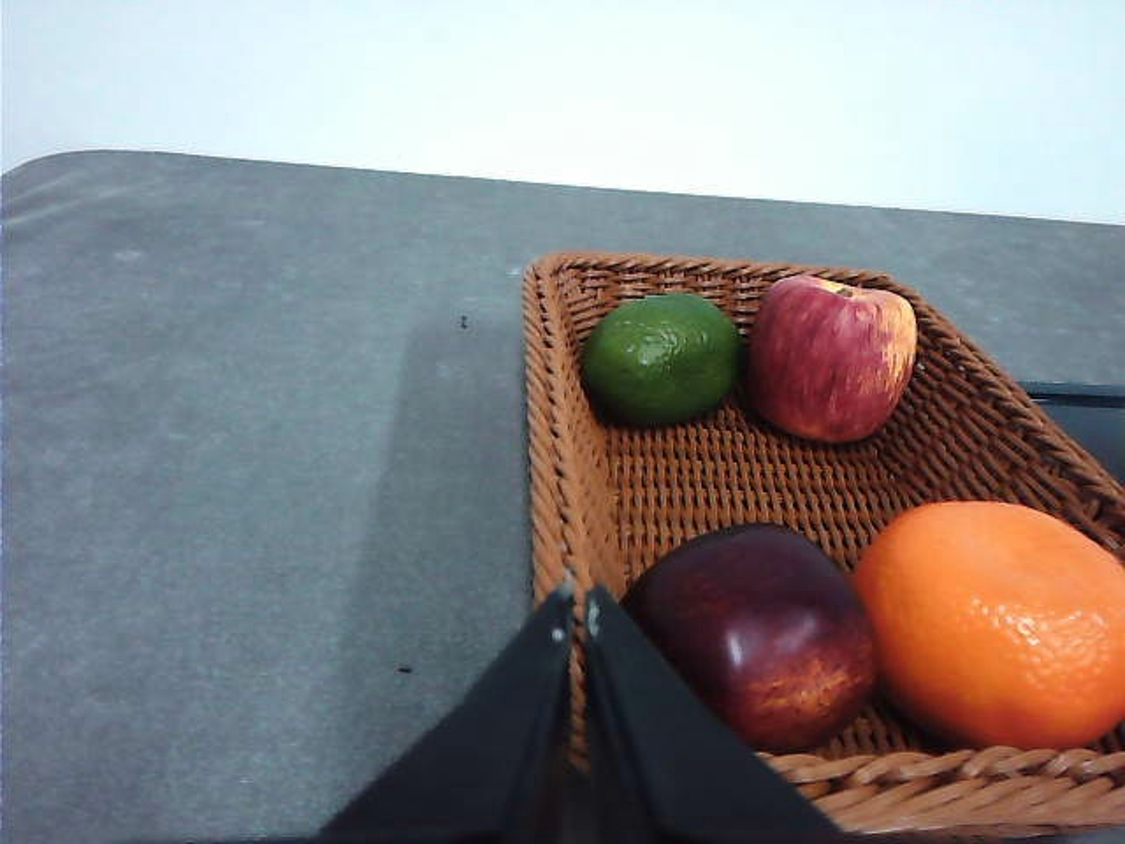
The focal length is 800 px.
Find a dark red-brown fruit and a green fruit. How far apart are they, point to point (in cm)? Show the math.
Dark red-brown fruit: pixel (758, 633), depth ≈ 19.5 cm
Green fruit: pixel (661, 359), depth ≈ 33.5 cm
Offset across the image ≈ 7.8 cm
Depth offset = 33.5 - 19.5 = 14.0 cm
Total distance = √(offset across the image² + depth offset²) = √(7.8² + 14.0²) = 16.0 cm
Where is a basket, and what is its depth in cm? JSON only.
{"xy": [739, 477], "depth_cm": 34.3}
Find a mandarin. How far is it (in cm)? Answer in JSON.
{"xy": [992, 625], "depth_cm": 20.6}
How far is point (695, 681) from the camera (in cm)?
19.5
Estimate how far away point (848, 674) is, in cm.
19.9
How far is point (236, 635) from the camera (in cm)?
26.2
